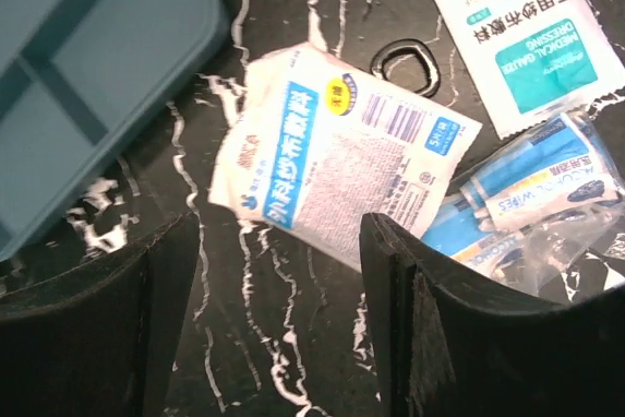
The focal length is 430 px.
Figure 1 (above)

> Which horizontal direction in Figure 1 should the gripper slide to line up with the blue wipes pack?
right
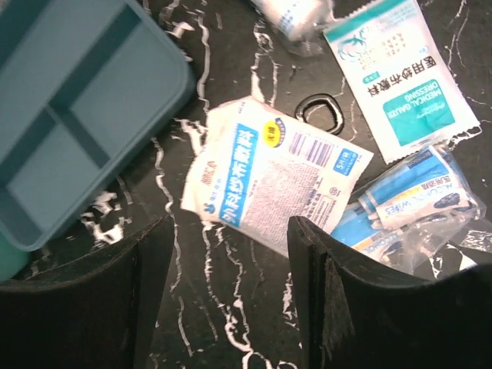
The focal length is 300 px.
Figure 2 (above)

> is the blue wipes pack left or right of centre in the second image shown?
right
